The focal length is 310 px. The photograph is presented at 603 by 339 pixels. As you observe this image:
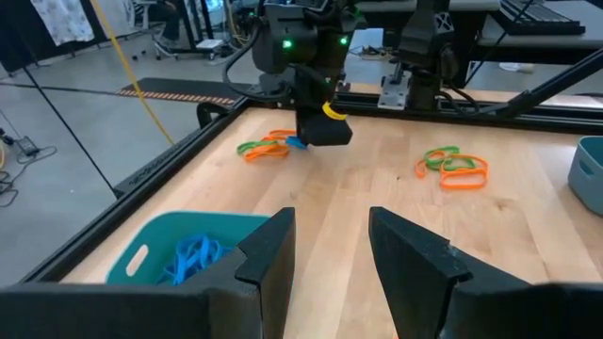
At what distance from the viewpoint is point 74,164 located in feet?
7.093

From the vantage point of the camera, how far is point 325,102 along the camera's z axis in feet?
1.449

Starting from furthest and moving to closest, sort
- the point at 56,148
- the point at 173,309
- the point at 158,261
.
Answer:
the point at 56,148, the point at 158,261, the point at 173,309

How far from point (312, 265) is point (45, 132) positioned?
10.594 ft

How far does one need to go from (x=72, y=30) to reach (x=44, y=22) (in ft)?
0.957

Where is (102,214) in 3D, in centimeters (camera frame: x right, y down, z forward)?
(-25.8, 5.4, 38.6)

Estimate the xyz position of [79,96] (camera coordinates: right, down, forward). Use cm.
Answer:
(-242.5, -81.9, 326.1)

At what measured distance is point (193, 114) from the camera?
270.1 centimetres

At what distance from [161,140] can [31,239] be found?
1.015m

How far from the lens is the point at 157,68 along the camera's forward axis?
3.736 metres

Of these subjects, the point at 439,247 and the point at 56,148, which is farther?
the point at 56,148

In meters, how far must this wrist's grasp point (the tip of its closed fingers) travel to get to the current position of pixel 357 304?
0.210

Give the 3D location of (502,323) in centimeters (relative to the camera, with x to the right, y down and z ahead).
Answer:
(2.9, 2.2, 4.5)

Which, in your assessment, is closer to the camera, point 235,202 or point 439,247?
point 439,247

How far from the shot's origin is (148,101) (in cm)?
298.2

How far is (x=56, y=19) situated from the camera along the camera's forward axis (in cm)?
393.3

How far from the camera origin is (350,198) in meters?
0.411

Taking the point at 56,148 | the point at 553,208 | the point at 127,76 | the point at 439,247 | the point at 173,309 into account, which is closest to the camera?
the point at 173,309

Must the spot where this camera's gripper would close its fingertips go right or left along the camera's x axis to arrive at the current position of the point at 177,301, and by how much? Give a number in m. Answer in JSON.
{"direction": "left", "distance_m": 0.025}

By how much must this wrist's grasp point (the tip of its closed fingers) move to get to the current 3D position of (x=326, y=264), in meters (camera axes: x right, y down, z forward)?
(0.014, 0.079, 0.217)

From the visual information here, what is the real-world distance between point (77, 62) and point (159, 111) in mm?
2662

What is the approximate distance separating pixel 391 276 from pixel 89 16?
5.612 meters

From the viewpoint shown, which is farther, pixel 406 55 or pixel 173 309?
pixel 406 55

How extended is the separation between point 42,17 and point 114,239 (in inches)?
198.63

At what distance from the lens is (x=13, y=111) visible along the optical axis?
9.948 feet

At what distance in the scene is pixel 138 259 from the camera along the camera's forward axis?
0.972 feet

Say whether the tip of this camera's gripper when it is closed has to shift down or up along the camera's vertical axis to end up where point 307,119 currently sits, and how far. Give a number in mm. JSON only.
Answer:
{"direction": "up", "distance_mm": 94}
